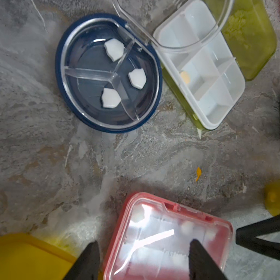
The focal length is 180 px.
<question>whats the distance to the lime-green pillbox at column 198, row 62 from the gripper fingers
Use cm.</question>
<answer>13.7</answer>
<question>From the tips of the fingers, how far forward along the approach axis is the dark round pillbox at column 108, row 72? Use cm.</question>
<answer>7.7</answer>
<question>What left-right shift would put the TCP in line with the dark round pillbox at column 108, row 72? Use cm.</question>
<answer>left by 2.5</answer>
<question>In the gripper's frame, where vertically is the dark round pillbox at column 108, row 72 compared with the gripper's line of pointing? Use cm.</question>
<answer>up by 7.2</answer>
